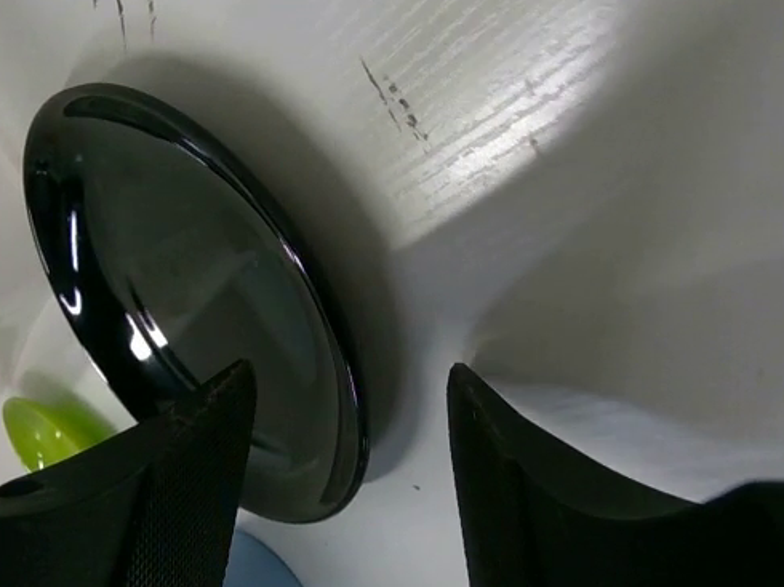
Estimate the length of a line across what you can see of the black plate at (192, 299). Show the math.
Real size: about 14.5 cm
Opposite edges: (74, 89), (321, 521)
Size in pixels = sqrt((321 - 74)^2 + (521 - 89)^2) = 498 px
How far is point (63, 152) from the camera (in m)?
0.191
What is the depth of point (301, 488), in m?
0.205
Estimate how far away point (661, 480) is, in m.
0.129
